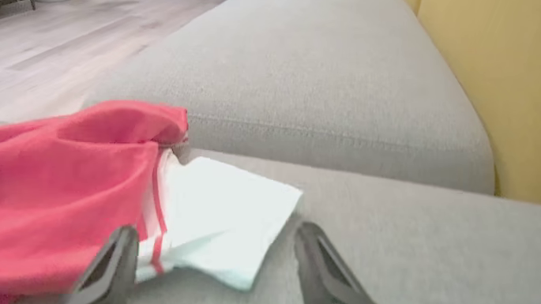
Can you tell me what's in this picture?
A red and white piece of cloth lies on a grey upholstered seat, with a yellow cushioned surface on the right, a pale wood-look floor behind and two gripper fingers at the bottom.
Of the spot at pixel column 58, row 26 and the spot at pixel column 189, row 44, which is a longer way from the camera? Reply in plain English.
For the spot at pixel column 58, row 26 versus the spot at pixel column 189, row 44, the deeper object is the spot at pixel column 58, row 26.
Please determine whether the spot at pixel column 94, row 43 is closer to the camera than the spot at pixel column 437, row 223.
no
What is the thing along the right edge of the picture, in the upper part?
A yellow cushion or backrest
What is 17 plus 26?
43
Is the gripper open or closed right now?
The gripper is open.
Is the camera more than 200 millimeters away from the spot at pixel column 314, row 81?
yes
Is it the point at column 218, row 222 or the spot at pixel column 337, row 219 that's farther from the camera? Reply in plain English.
Out of the point at column 218, row 222 and the spot at pixel column 337, row 219, the one further from the camera is the spot at pixel column 337, row 219.
